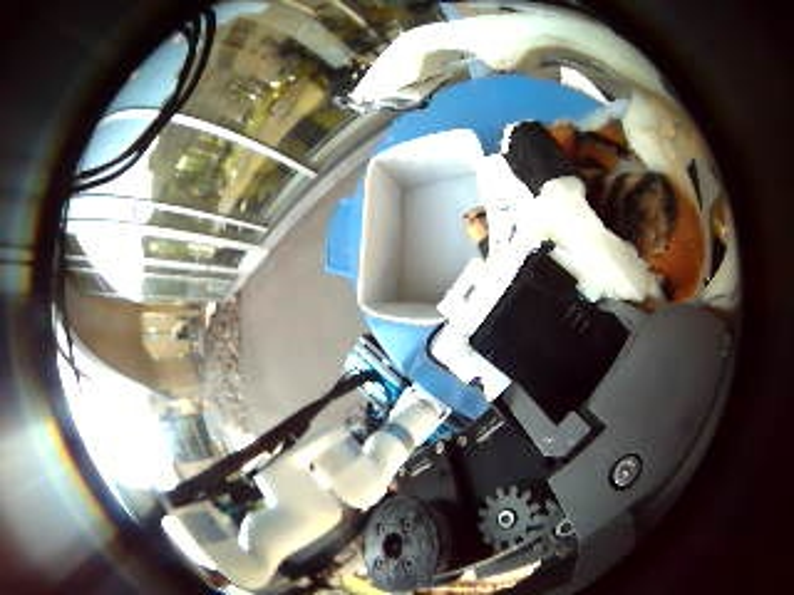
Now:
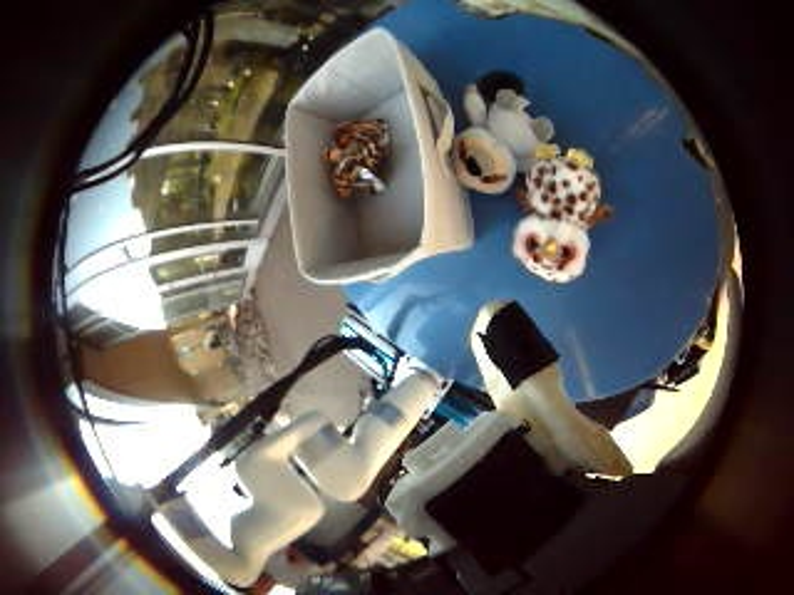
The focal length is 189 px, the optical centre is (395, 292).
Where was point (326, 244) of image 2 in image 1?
[379, 285]
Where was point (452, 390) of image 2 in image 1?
[448, 420]
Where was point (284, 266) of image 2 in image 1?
[277, 280]
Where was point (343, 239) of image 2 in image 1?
[390, 283]
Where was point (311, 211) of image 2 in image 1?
[375, 257]
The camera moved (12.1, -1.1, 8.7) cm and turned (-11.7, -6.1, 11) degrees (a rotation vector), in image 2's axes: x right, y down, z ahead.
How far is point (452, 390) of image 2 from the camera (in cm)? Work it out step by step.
Same point in image 1: (448, 420)
Lens distortion: too large to triangulate
Depth by eye ≈ 40.5 cm
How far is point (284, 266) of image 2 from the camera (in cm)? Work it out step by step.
Same point in image 1: (277, 280)
Lens distortion: too large to triangulate
Depth by eye ≈ 230.6 cm
